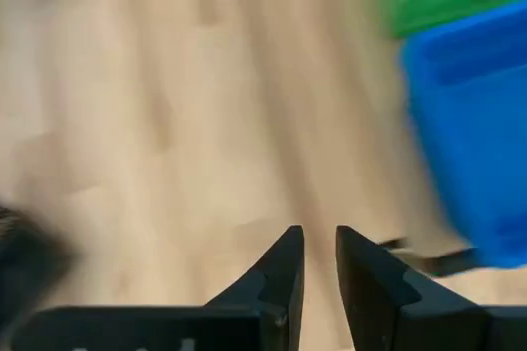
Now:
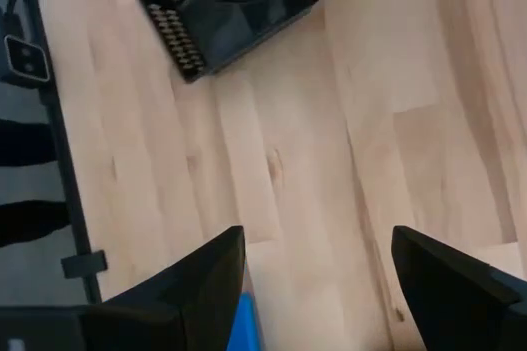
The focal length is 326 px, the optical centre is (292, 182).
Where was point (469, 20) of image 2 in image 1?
[297, 143]
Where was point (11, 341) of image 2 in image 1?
on the gripper
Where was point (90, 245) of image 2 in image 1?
out of view
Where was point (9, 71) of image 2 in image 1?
out of view
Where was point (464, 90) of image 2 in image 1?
[296, 204]
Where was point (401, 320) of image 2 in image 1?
out of view
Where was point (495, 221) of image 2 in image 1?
[332, 328]
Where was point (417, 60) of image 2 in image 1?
[254, 177]
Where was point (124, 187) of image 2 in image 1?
out of view
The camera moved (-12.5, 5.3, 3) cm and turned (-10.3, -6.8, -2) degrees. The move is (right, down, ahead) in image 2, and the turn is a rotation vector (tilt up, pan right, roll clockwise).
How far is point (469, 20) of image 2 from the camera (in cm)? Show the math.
In image 1: (297, 143)
Lens distortion: small
Corrected for the turn = (297, 143) rotated by (10.3, 6.8, 2) degrees = (340, 82)
Disparity in x = 340 - 469 = -129 px
Pixels from centre = 340 - 292 = 48 px
Depth = (focal length * move right - pixels from centre * move ahead) / disparity = (326 * (-12.5) - 48 * 3) / (-129) = (-4075 - 144) / (-129) = -4219 / (-129) = 32.7 cm
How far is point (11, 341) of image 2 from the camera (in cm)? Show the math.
In image 1: it moves with the camera, so can't triangulate
Depth: about 3.5 cm
